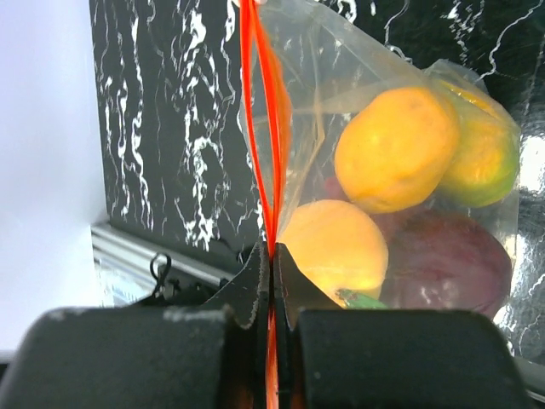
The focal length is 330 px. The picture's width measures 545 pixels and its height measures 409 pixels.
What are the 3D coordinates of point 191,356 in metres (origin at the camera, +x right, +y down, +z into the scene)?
(-0.008, 0.014, 0.031)

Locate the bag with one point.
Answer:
(358,68)

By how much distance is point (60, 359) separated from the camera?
0.101 ft

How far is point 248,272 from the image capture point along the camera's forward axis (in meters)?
0.11

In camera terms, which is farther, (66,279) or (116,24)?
(66,279)

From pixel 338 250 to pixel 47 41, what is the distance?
564mm

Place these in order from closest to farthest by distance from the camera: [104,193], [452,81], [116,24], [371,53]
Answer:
[452,81] → [371,53] → [116,24] → [104,193]

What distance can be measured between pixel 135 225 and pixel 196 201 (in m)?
0.16

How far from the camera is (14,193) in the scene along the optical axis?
0.52m

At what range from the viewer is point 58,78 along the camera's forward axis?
0.54 metres

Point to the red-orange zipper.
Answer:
(261, 128)

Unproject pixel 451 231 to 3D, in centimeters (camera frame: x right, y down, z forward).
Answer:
(15.4, 2.0, 29.0)

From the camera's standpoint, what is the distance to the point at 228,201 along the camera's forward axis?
0.44 meters

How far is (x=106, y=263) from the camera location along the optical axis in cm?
64.0

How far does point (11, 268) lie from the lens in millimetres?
545

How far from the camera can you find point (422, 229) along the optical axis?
291mm

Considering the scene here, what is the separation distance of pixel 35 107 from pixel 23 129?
0.04 metres

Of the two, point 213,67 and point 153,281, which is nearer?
point 213,67

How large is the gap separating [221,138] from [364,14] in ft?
0.70
